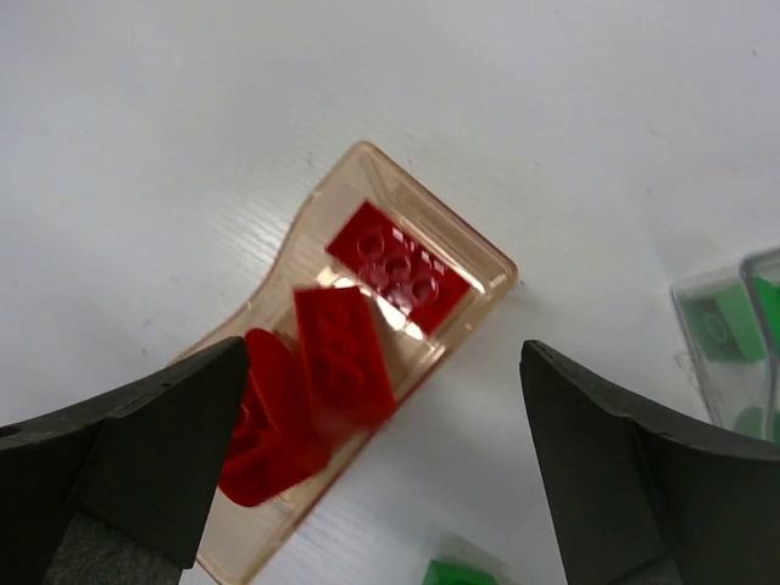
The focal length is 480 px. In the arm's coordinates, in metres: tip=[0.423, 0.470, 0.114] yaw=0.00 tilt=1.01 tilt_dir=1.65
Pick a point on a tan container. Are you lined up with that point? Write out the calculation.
Tan container: at (480, 262)
Spot straight below the gripper: (412, 351)
Gap right in the image: about 0.033 m
Gap up in the image: about 0.034 m
Image right, in the arm's axes = (cos(yaw), sin(yaw)) = (cos(0.00), sin(0.00)) = (1.000, 0.000)
Image up, in the arm's axes = (-sin(yaw), cos(yaw)) = (0.000, 1.000)
Move = gap right * image right + gap up * image up = 0.033 * (1.000, 0.000) + 0.034 * (0.000, 1.000) = (0.033, 0.034) m
New position = tip + move = (0.423, 0.470) + (0.033, 0.034) = (0.456, 0.504) m
Distance to move = sqrt(0.033^2 + 0.034^2) = 0.047 m
Lined up (within 0.02 m)? 0.047 >= 0.02, so no
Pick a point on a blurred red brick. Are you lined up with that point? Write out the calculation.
Blurred red brick: at (344, 354)
Spot straight below the gripper: (412, 351)
Gap right in the image: about -0.023 m
Gap up in the image: about -0.001 m
Image right, in the arm's axes = (cos(yaw), sin(yaw)) = (cos(0.00), sin(0.00)) = (1.000, 0.000)
Image up, in the arm's axes = (-sin(yaw), cos(yaw)) = (0.000, 1.000)
Move = gap right * image right + gap up * image up = -0.023 * (1.000, 0.000) + (-0.001) * (0.000, 1.000) = (-0.023, -0.001) m
New position = tip + move = (0.423, 0.470) + (-0.023, -0.001) = (0.400, 0.469) m
Distance to move = sqrt((-0.023)^2 + (-0.001)^2) = 0.023 m
Lined up (within 0.02 m)? 0.023 >= 0.02, so no
